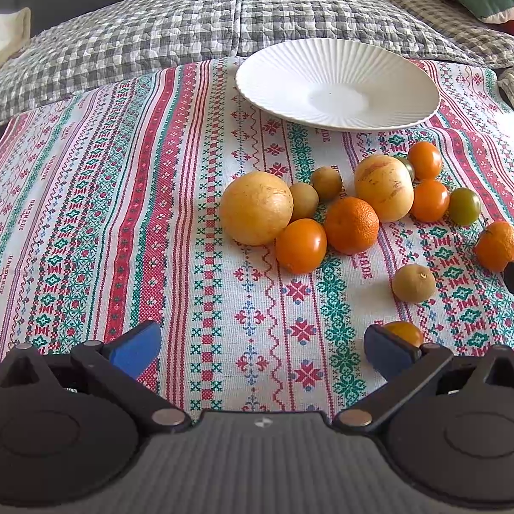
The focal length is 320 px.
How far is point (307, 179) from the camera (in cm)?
25.8
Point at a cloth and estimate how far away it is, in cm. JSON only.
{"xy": [89, 231], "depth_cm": 23.7}
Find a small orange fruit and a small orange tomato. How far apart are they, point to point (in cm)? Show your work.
Small orange fruit: pixel (351, 223), depth ≈ 19.5 cm
Small orange tomato: pixel (301, 242), depth ≈ 19.6 cm
Offset across the image ≈ 3.4 cm
Depth offset = 19.6 − 19.5 = 0.1 cm
Straight-line distance = √(offset across the image² + depth offset²) = √(3.4² + 0.1²) = 3.4 cm
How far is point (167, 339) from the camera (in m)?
0.186
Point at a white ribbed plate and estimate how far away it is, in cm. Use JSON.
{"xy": [325, 83], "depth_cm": 32.6}
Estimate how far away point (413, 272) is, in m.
0.180
